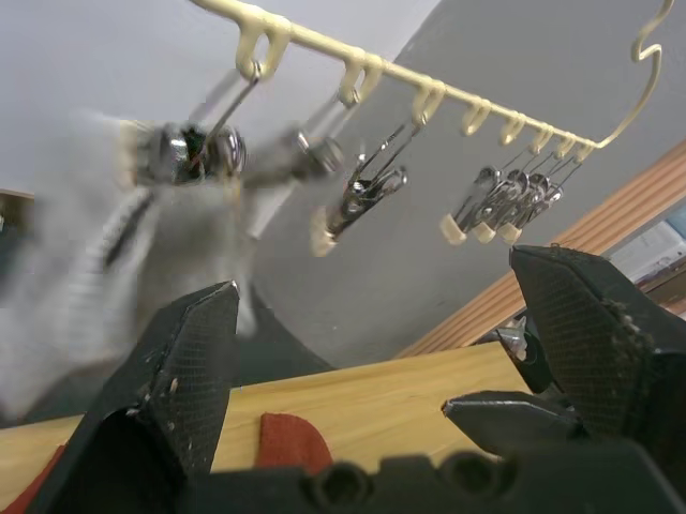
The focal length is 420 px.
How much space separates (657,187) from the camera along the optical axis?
43.9 cm

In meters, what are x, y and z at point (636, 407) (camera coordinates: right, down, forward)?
(0.044, 0.024, 0.064)

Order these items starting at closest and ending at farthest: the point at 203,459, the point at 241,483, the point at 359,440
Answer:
the point at 241,483
the point at 203,459
the point at 359,440

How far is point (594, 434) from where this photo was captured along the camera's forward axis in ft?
0.242

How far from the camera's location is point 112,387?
65mm

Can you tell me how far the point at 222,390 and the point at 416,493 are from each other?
0.052 m

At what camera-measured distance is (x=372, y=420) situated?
1.420 ft

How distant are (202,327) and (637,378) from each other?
0.076 metres

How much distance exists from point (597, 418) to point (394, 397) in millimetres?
424

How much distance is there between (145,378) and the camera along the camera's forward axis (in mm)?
65

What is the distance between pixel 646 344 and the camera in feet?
0.203

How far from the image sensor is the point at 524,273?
10.3 centimetres

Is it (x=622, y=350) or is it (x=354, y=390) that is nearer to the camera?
(x=622, y=350)

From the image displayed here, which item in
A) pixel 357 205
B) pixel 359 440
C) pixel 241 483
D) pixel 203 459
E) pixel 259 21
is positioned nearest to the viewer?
pixel 241 483

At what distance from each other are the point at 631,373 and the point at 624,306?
11 millimetres

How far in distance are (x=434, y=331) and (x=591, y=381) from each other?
52.2 cm

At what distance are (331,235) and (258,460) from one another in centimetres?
18.0

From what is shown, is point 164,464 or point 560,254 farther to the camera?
point 560,254

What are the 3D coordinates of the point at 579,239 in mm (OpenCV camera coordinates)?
(266, -16, 489)

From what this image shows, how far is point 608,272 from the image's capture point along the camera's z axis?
0.080 m

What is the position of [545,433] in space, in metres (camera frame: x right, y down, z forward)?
(0.082, 0.076, 0.178)

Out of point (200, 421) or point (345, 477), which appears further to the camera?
point (200, 421)

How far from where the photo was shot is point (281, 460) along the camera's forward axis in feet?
1.067
